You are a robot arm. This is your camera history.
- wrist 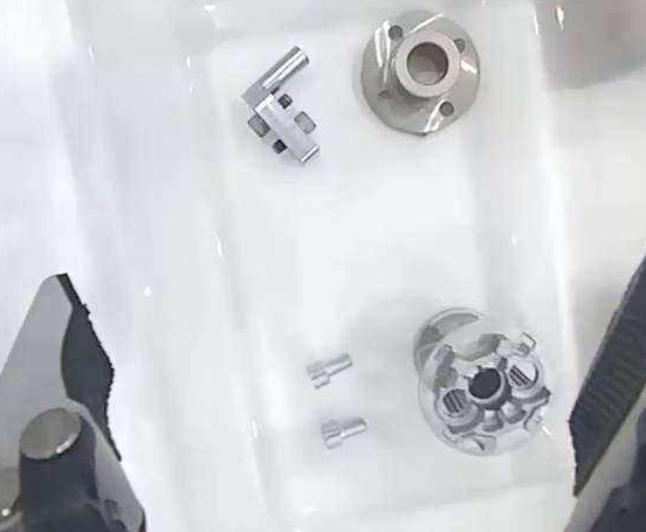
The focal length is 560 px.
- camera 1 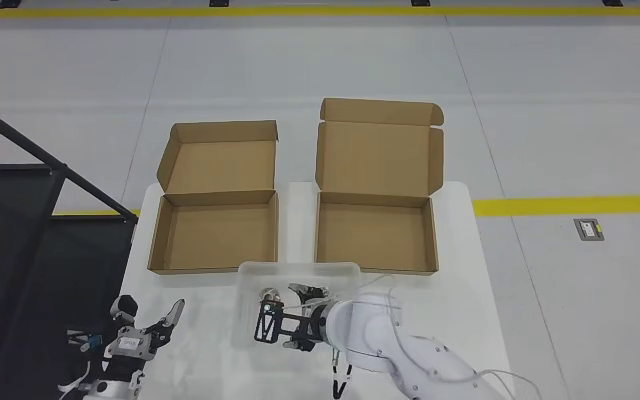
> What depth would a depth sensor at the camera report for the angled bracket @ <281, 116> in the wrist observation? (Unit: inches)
The depth is 10.4 inches.
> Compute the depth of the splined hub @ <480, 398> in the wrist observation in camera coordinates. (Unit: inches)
It's about 9.1 inches away.
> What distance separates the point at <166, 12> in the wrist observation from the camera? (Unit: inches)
The depth is 10.3 inches.
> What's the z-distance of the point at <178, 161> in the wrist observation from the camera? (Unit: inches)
Around 10.8 inches.
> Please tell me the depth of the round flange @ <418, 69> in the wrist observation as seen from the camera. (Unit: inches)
Approximately 9.9 inches.
